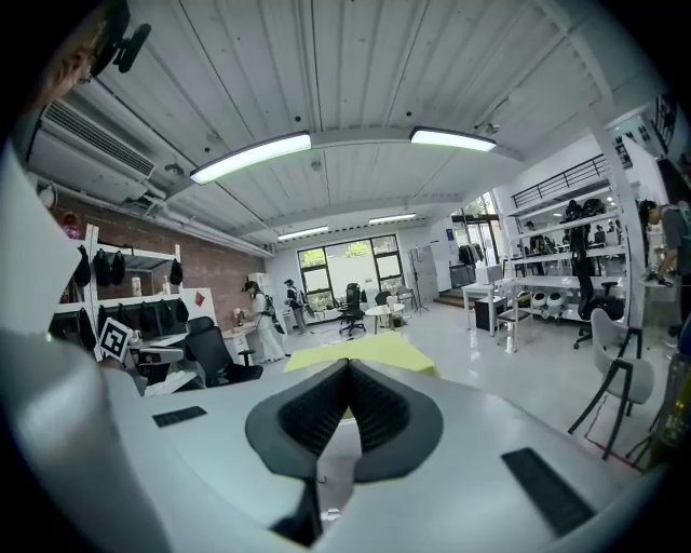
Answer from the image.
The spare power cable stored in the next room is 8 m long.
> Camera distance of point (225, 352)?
7.1 ft
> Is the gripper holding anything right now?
Nothing that can be seen
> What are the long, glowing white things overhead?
They are ceiling lights.
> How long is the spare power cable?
The spare power cable is 8 m long.
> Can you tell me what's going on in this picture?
A wide fisheye view past a gripper's dark fingertips shows a bright workshop-like room with shelves, chairs, tables and a few people standing around.
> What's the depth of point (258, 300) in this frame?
12.5 ft
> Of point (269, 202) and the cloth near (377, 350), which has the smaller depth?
the cloth near (377, 350)
